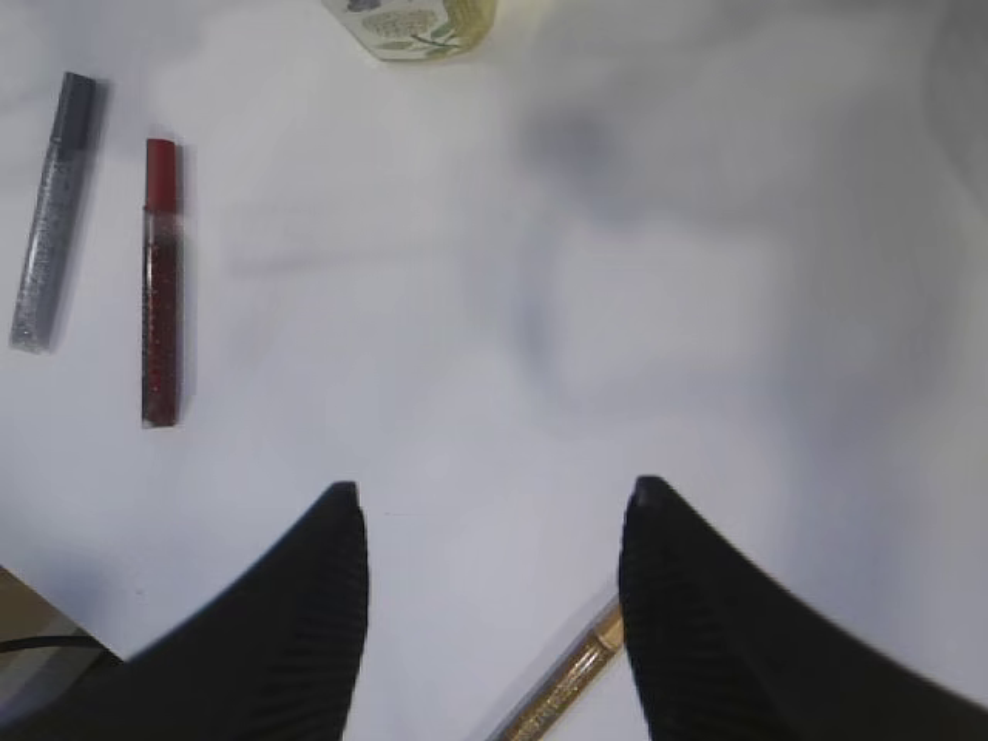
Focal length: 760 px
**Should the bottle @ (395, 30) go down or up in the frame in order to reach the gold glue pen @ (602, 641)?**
down

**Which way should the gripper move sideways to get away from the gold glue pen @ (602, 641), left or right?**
left

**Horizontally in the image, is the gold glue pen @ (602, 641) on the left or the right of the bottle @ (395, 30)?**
right

